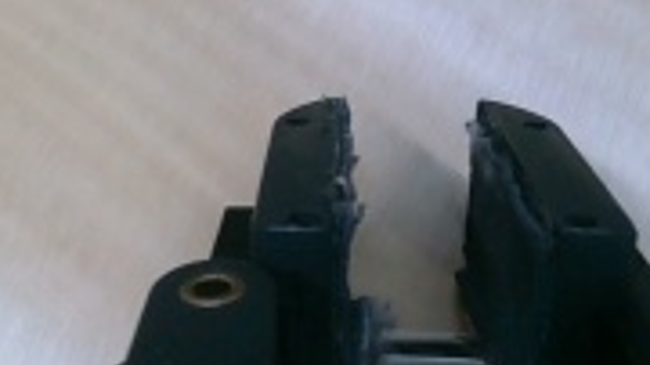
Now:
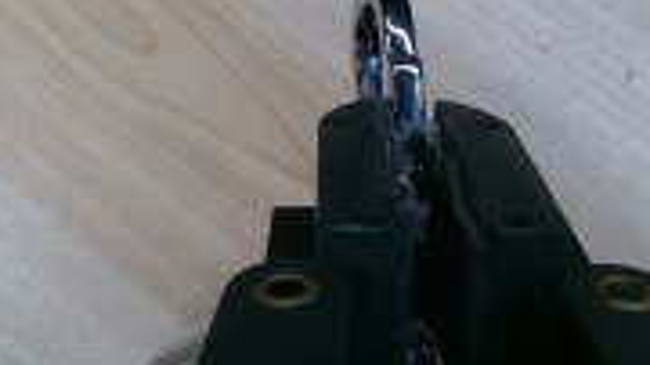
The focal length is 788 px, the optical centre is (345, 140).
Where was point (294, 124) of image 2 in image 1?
hidden
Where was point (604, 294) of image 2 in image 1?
on the gripper
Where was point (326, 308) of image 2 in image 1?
on the gripper
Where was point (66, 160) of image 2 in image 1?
out of view
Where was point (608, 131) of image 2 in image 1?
out of view
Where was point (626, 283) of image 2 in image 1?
on the gripper
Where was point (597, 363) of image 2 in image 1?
on the gripper
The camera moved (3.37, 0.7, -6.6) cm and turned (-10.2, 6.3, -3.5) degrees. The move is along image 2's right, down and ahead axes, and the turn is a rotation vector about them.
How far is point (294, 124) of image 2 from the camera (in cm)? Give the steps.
In image 1: hidden, so can't triangulate
Depth ≈ 17.7 cm
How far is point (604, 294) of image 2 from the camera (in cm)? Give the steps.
In image 1: it moves with the camera, so can't triangulate
Depth ≈ 7.3 cm
